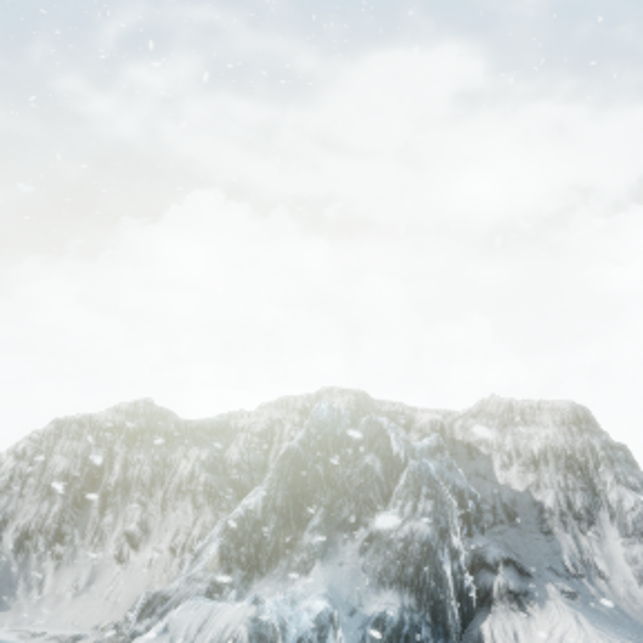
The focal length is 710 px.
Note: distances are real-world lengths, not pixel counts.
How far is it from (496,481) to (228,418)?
339 inches

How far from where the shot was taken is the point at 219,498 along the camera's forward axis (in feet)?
63.4

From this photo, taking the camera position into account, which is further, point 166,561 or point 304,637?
point 166,561

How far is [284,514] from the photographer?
1673cm

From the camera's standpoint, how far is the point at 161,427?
2116cm

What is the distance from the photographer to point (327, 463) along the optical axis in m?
18.3

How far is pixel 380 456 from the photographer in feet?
60.8

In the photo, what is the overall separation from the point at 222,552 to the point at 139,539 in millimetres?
3572

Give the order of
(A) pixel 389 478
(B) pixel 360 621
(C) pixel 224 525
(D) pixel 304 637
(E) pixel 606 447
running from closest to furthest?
1. (D) pixel 304 637
2. (B) pixel 360 621
3. (C) pixel 224 525
4. (A) pixel 389 478
5. (E) pixel 606 447

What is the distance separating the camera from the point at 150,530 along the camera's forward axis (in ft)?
61.4

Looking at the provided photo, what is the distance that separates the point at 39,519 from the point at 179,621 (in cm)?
781

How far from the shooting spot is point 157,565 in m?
17.7

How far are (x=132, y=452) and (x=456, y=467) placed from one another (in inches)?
353

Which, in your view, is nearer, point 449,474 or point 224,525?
point 224,525

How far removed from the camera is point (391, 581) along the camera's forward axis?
14886mm

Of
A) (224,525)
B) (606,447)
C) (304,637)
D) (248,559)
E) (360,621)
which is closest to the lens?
(304,637)

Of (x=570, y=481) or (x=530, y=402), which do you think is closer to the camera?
(x=570, y=481)

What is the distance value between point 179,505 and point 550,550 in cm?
932

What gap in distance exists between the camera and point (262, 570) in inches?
614

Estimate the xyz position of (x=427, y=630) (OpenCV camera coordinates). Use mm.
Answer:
(1974, 5818, 13909)

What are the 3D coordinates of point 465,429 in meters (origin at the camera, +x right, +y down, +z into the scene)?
(4.20, 3.18, 21.34)

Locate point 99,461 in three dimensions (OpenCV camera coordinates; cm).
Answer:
(-619, 388, 1997)

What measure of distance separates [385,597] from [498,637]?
7.38 ft
